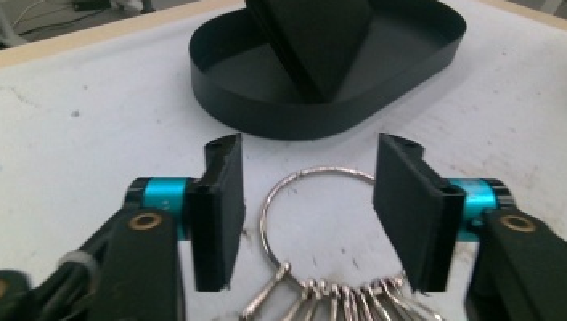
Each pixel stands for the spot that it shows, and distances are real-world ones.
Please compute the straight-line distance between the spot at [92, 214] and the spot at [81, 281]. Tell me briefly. Best guess: 14.0cm.
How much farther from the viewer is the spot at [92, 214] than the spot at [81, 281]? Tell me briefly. Close to 12.3cm.
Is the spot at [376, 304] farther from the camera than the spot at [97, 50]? No.
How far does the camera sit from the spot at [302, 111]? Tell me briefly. Estimated at 22.3cm.
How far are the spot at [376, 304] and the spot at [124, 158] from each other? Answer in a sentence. The distance is about 16.7cm.
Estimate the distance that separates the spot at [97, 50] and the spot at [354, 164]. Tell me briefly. Somewhere around 24.7cm.
